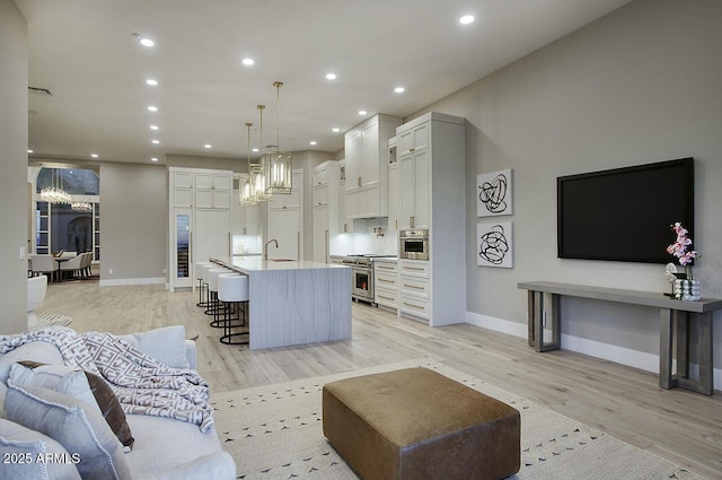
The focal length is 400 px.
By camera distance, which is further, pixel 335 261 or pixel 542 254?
pixel 335 261

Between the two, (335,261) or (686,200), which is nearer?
(686,200)

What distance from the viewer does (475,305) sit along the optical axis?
212 inches

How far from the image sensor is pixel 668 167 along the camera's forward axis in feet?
10.9

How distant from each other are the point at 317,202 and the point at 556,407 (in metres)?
6.93

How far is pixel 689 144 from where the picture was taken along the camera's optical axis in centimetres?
323

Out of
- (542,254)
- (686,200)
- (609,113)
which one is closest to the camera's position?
(686,200)

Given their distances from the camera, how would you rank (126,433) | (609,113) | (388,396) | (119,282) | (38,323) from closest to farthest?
1. (126,433)
2. (388,396)
3. (609,113)
4. (38,323)
5. (119,282)

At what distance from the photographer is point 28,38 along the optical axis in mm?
4129

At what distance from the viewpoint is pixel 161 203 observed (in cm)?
1098

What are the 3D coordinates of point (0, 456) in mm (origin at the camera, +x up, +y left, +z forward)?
(-419, 696, 781)

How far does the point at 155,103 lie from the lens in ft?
20.1

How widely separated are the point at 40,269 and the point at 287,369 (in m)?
10.6

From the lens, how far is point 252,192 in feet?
20.7

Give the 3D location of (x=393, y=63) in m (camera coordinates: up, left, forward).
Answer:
(2.10, -0.38, 4.82)

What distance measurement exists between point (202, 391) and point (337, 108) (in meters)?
5.33

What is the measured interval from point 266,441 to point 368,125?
5.72 metres

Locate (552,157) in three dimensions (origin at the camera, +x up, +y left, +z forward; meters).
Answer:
(0.89, -2.06, 4.35)

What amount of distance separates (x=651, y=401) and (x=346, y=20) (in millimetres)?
4032

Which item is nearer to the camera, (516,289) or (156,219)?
(516,289)

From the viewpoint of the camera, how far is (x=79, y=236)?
13625 mm

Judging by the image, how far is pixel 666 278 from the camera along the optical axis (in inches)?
132

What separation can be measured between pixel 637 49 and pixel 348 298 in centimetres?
370
